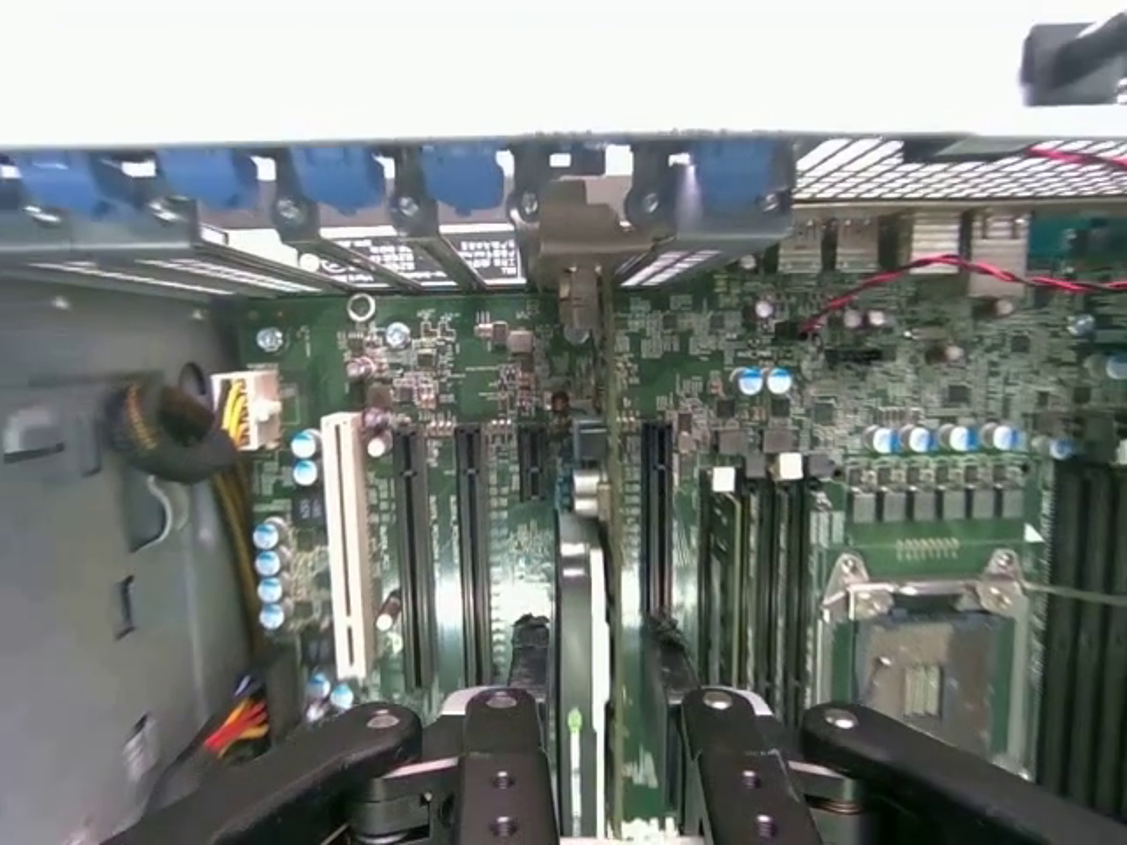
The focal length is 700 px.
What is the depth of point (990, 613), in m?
0.24
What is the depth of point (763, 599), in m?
0.24
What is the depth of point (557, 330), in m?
0.23
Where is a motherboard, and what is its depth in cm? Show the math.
Location: (819, 497)
Edge pixels: (259, 586), (1057, 497)
Span in pixels = sqrt((1057 - 259)^2 + (586 - 497)^2) = 803 px
True span: about 27.3 cm
Distance from the camera = focal length * true span / span in pixels = 700 * 27.3 / 803 = 23.8 cm
